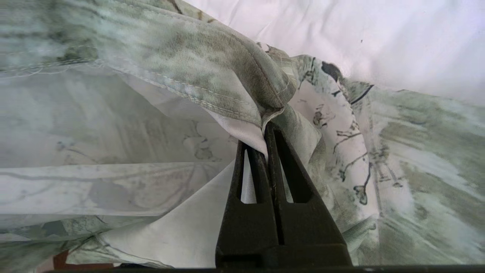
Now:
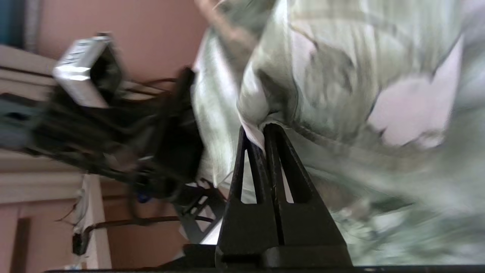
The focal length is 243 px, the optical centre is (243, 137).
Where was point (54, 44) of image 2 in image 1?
out of view
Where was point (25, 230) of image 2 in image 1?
out of view
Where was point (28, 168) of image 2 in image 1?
out of view
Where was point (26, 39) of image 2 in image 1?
out of view
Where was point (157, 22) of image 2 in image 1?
out of view
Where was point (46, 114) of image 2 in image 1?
out of view
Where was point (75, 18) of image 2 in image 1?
out of view
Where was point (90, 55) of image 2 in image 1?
out of view
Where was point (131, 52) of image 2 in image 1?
out of view
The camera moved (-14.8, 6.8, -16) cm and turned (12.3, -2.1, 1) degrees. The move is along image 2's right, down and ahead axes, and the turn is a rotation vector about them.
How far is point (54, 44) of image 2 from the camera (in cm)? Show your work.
Same point in image 1: out of view, so can't triangulate
Depth ≈ 129.2 cm
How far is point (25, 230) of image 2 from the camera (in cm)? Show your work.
Same point in image 1: out of view, so can't triangulate
Depth ≈ 127.1 cm
